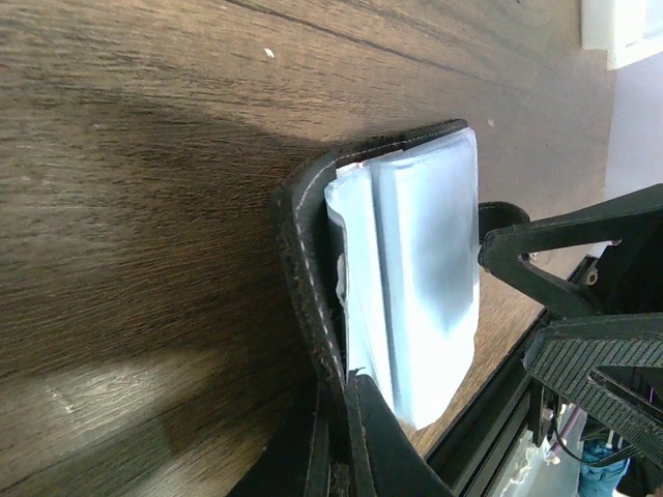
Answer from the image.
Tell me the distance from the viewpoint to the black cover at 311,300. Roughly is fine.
~9 centimetres.
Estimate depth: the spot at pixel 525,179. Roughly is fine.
~27 centimetres.
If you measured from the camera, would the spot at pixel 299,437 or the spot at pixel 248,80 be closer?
The spot at pixel 299,437.
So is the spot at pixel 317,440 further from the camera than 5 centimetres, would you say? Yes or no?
Yes.
